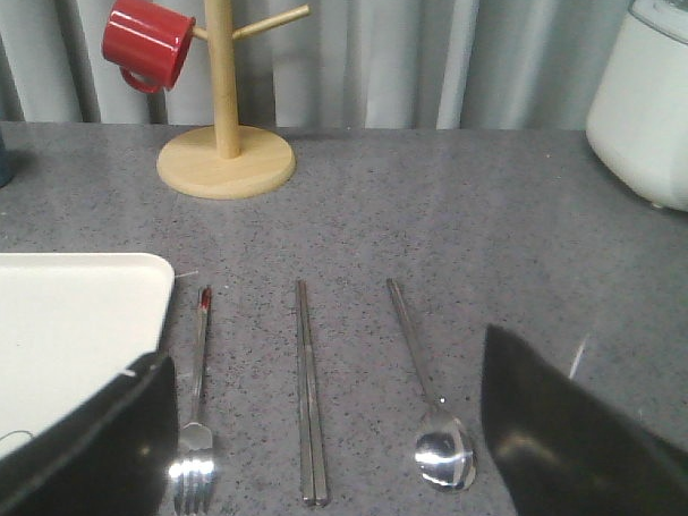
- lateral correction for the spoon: right
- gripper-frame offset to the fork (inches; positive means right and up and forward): (-3.1, -6.7, 6.3)
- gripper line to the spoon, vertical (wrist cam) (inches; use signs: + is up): -6.8
